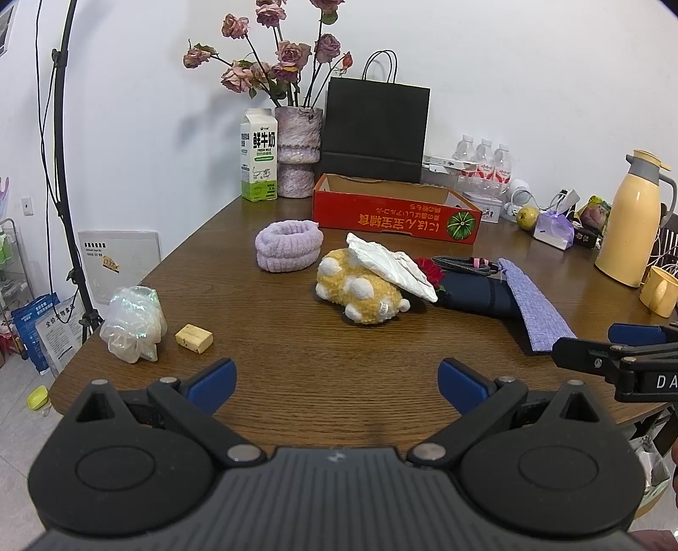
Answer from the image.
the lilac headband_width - 0.088 meters
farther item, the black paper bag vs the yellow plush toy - The black paper bag
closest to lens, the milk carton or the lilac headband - The lilac headband
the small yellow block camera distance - 0.262 meters
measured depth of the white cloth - 0.314 meters
